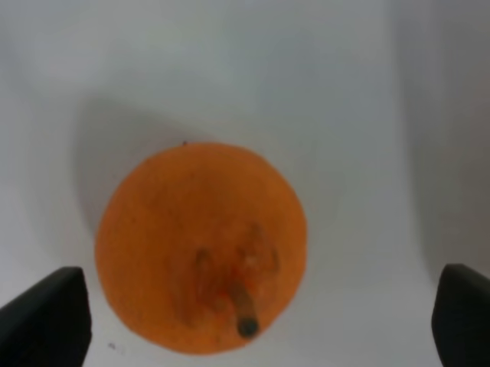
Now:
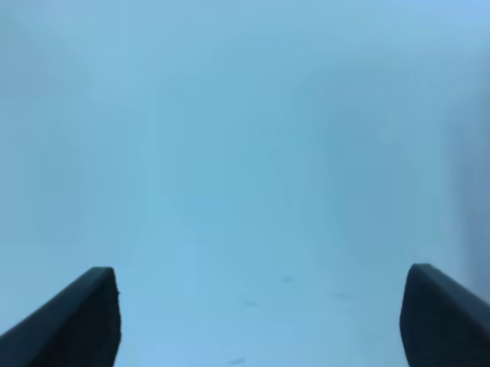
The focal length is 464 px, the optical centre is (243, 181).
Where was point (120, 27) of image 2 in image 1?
out of view
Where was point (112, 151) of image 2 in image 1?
out of view
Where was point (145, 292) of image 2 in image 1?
out of view
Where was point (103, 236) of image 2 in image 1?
out of view
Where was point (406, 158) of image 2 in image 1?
out of view
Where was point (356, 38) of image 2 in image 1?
out of view
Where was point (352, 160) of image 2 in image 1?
out of view
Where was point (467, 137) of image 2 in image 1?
out of view
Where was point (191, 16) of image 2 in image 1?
out of view
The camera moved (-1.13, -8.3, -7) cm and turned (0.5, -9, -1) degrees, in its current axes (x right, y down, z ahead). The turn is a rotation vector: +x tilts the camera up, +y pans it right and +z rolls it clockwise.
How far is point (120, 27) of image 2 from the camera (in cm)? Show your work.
In image 1: out of view, so can't triangulate
Estimated depth ~ 28.5 cm
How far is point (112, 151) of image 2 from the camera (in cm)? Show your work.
In image 1: out of view, so can't triangulate
Estimated depth ~ 28.2 cm
